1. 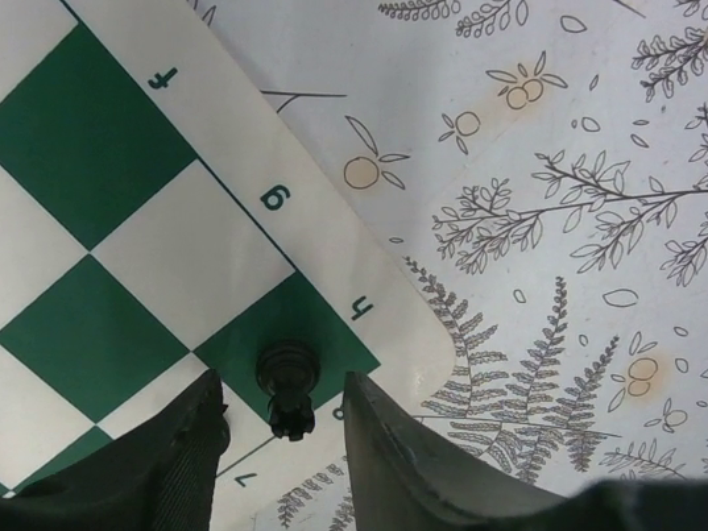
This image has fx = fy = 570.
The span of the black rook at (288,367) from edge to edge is 13 mm.
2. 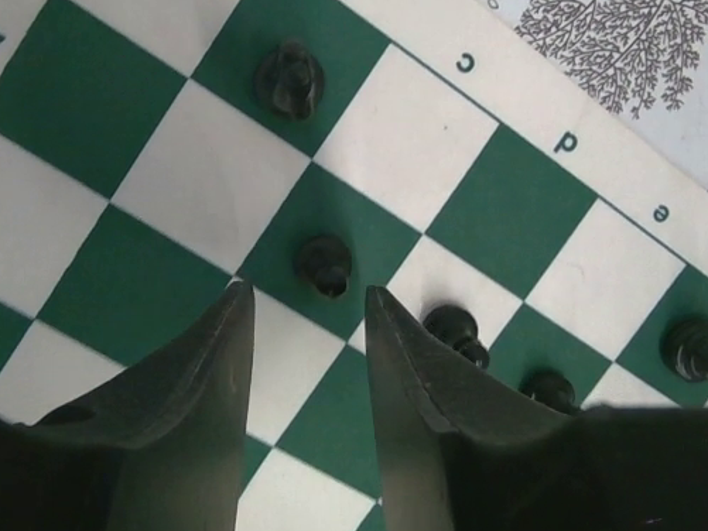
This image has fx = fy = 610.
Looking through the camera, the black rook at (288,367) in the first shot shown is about 151 mm away.
